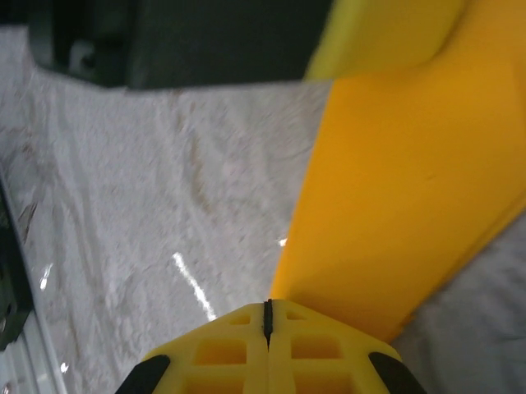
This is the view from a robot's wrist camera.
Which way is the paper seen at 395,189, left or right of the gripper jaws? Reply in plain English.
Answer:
To grasp the paper seen at 395,189, the jaws have to slide right.
